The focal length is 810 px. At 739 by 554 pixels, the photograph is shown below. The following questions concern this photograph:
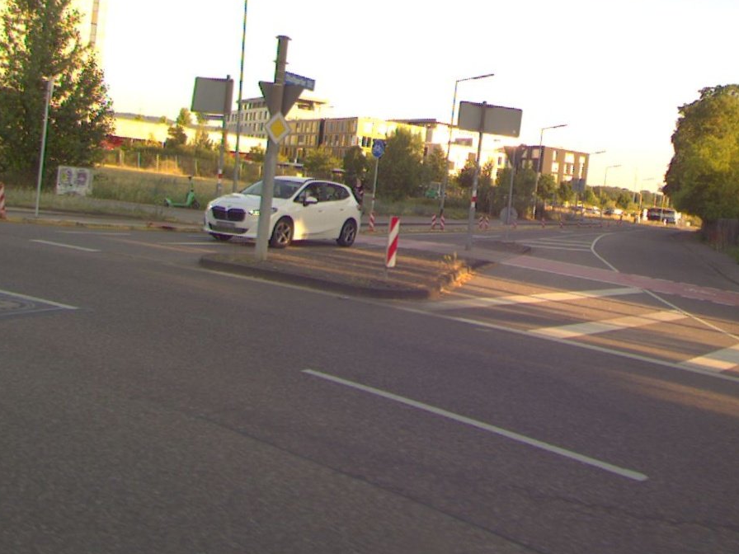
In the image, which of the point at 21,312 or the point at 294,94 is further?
the point at 294,94

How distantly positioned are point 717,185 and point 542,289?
48771 mm

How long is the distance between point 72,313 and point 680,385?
5.93m

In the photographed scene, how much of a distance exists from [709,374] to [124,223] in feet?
53.9

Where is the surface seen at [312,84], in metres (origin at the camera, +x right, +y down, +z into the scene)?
(-0.99, -3.30, 14.53)

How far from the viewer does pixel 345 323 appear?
9.59 metres

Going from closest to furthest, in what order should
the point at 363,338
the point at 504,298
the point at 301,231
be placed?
1. the point at 363,338
2. the point at 504,298
3. the point at 301,231

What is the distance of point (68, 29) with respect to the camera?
31478 mm

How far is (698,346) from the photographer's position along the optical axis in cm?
1084

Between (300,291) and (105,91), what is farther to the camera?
(105,91)

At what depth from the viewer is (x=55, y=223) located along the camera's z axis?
18563 mm

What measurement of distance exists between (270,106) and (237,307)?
5243 mm

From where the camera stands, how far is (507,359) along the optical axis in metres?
8.27

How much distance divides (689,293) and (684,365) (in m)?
10.8

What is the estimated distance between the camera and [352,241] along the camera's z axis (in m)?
20.7

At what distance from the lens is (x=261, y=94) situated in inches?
548

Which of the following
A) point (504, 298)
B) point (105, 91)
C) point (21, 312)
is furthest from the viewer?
point (105, 91)

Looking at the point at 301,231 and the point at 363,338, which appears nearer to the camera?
the point at 363,338

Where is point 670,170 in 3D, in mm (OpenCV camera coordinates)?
(26574, -8995, 68462)

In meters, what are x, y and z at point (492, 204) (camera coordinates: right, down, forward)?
(9.80, -5.53, 63.66)

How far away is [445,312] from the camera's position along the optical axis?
1129cm

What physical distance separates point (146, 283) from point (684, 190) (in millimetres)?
56063

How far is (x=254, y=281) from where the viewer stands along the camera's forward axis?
12385mm
